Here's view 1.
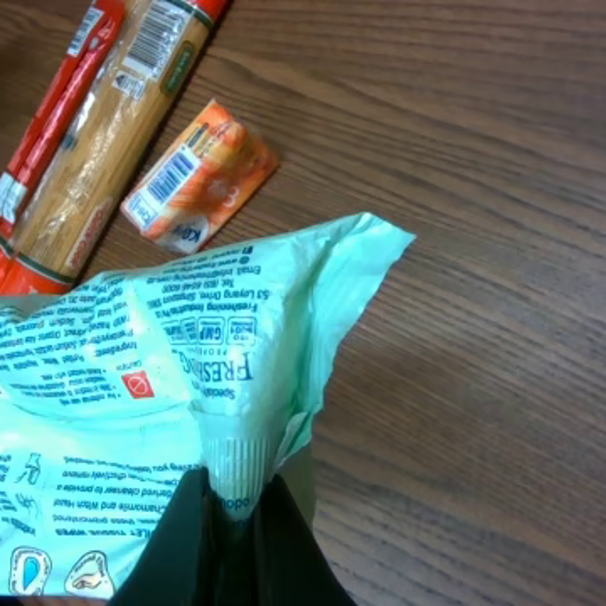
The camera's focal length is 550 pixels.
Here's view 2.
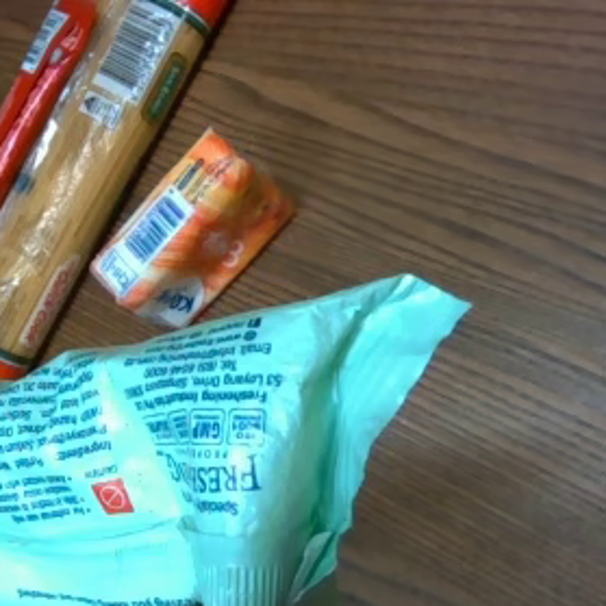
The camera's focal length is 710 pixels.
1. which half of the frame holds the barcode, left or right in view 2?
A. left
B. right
A.
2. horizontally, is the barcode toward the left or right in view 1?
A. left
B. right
A.
